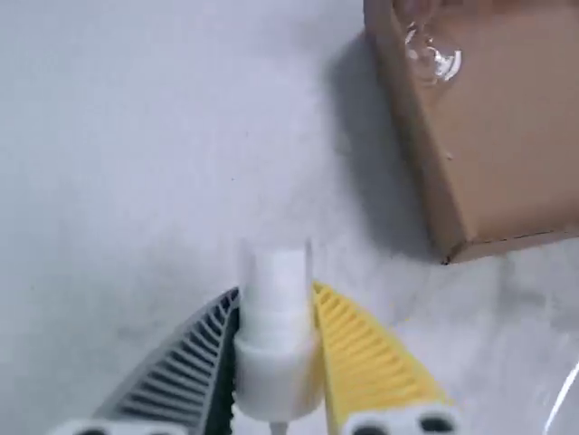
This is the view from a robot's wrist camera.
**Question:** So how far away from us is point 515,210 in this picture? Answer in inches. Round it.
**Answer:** It's about 8 inches away.

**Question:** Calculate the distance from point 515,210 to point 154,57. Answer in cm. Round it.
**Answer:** Estimated: 23 centimeters.

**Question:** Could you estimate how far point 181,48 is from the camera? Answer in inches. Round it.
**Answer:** About 10 inches.

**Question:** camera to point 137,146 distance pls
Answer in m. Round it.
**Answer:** 0.24 meters or so.

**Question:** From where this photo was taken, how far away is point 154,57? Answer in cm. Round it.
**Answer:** Close to 26 centimeters.

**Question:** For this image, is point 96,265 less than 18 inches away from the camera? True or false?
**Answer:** true

